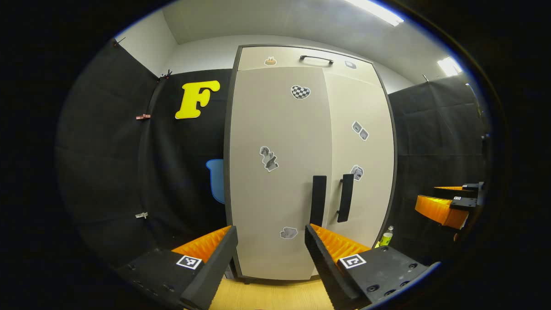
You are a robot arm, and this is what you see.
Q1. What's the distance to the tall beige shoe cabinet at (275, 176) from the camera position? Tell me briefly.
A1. Close to 311 mm.

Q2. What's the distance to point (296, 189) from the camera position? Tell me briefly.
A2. Close to 306 mm.

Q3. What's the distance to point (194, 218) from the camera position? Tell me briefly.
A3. Close to 737 mm.

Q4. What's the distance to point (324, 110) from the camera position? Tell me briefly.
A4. Close to 318 mm.

